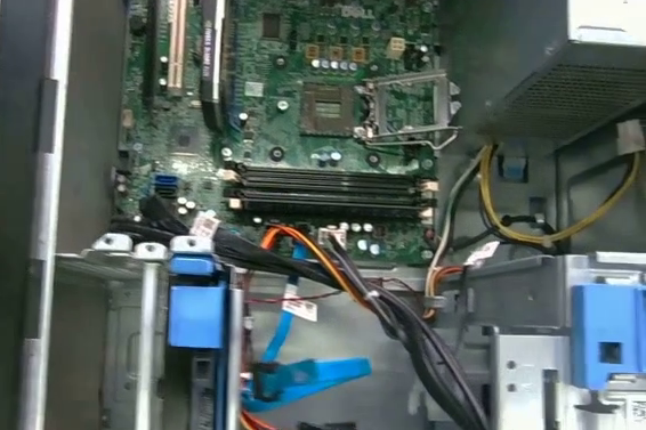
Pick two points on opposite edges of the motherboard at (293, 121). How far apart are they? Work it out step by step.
Actual size ≈ 25.0 cm
Edge pixels: (123, 107), (455, 135)
Size in pixels = √((455 − 123)² + (135 − 107)²) = 333 px
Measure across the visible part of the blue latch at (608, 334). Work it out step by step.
Actual size ≈ 4.2 cm
Edge pixels: (608, 284), (608, 381)
Size in pixels = 381 − 284 = 97 px
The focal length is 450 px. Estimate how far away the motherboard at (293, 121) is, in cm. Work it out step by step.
Depth = focal length × actual size / size in pixels = 450 × 25.0 / 333 = 33.8 cm
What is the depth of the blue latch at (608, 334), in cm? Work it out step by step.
Depth = focal length × actual size / size in pixels = 450 × 4.2 / 97 = 19.5 cm
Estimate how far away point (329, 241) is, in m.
0.314
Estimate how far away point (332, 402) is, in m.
0.352
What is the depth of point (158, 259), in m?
0.196
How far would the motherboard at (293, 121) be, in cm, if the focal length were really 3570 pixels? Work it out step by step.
Depth = focal length × actual size / size in pixels = 3570 × 25.0 / 333 = 268.0 cm
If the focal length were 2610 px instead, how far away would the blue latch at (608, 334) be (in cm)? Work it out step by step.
Depth = focal length × actual size / size in pixels = 2610 × 4.2 / 97 = 113.0 cm
